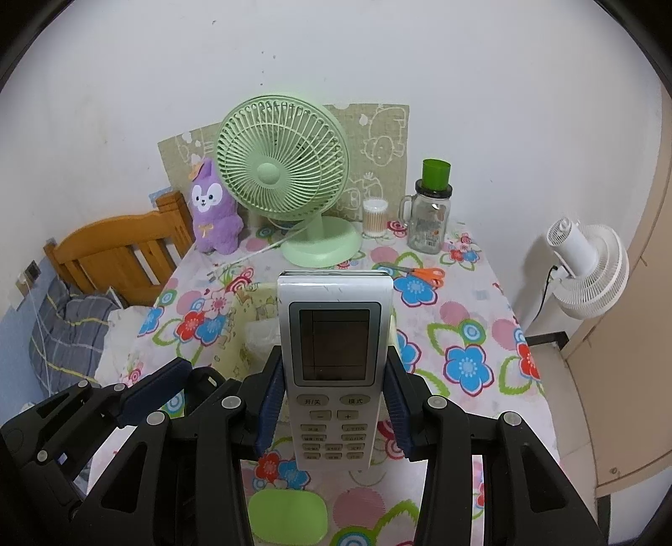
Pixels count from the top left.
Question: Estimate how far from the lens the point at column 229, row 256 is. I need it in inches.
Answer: About 22.0in.

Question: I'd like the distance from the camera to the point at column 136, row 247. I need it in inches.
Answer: It's about 26.5in away.

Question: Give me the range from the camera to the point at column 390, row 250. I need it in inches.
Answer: Roughly 20.7in from the viewpoint.

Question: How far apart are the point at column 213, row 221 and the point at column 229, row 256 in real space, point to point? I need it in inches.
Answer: 3.6in or so.

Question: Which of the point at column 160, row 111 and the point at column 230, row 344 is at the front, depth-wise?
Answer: It looks like the point at column 230, row 344 is nearer.

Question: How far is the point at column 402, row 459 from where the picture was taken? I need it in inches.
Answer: 9.7in, roughly.

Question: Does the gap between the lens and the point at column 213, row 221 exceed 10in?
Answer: Yes

